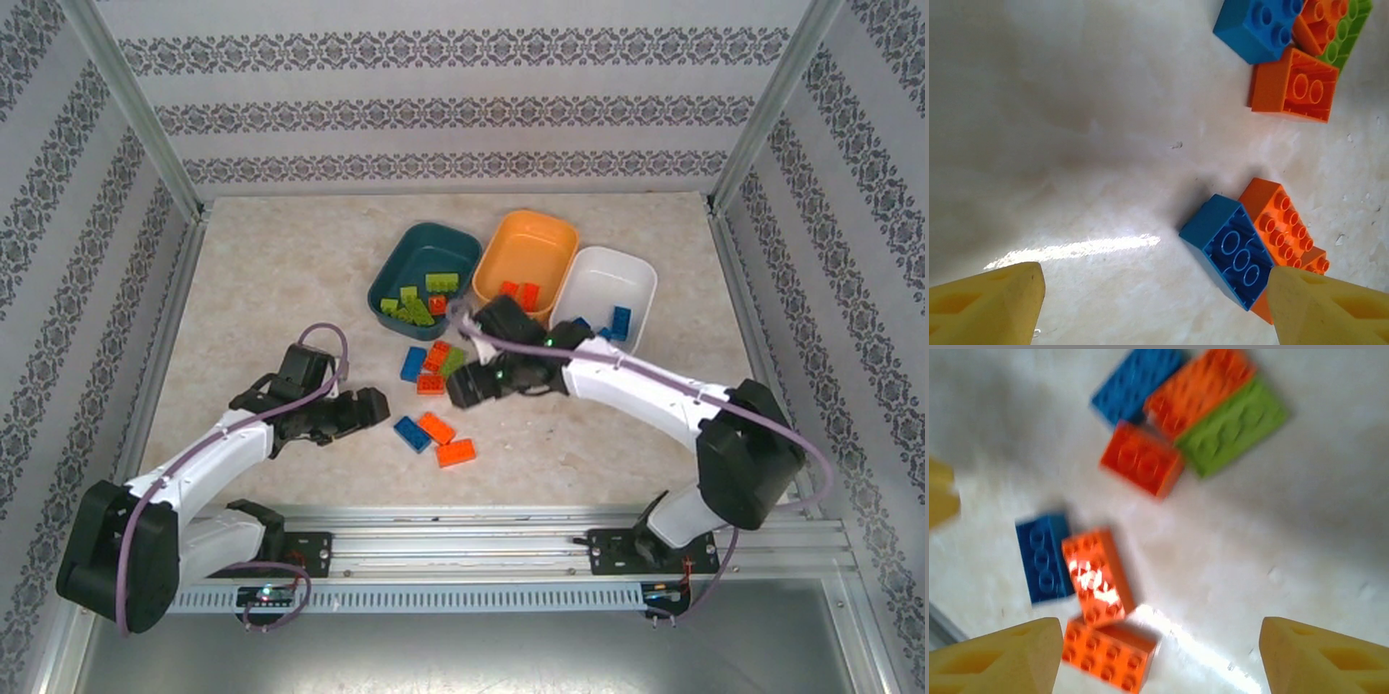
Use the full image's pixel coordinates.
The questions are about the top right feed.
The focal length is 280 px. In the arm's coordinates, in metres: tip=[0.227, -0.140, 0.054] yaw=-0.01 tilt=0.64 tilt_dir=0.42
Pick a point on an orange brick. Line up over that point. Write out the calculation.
Orange brick: at (1283, 219)
Spot straight below the gripper: (1104, 234)
Offset right in the image ≈ 0.110 m
Offset up in the image ≈ -0.010 m, after correcting for the viewing angle (in raw pixels, the point is above the landing spot)
Image right, in the arm's axes = (cos(yaw), sin(yaw)) = (cos(-0.01), sin(-0.01)) = (1.000, -0.010)
Image up, in the arm's axes = (-sin(yaw), cos(yaw)) = (0.010, 1.000)
Move = offset right · image right + offset up · image up = 0.110 · (1.000, -0.010) + (-0.010) · (0.010, 1.000) = (0.110, -0.011) m
New position = tip + move = (0.227, -0.140) + (0.110, -0.011) = (0.337, -0.151) m
Length of the move = √(0.110² + (-0.011)²) = 0.111 m
Already lined up (within 0.02 m)? 0.111 ≥ 0.02, so no
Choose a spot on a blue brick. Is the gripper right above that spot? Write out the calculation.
Blue brick: at (1235, 248)
Spot straight below the gripper: (1104, 234)
Offset right in the image ≈ 0.062 m
Offset up in the image ≈ -0.014 m
Image right, in the arm's axes = (cos(yaw), sin(yaw)) = (cos(-0.01), sin(-0.01)) = (1.000, -0.010)
Image up, in the arm's axes = (-sin(yaw), cos(yaw)) = (0.010, 1.000)
Move = offset right · image right + offset up · image up = 0.062 · (1.000, -0.010) + (-0.014) · (0.010, 1.000) = (0.062, -0.015) m
New position = tip + move = (0.227, -0.140) + (0.062, -0.015) = (0.289, -0.155) m
Length of the move = √(0.062² + (-0.015)²) = 0.064 m
Lined up (within 0.02 m)? 0.064 ≥ 0.02, so no
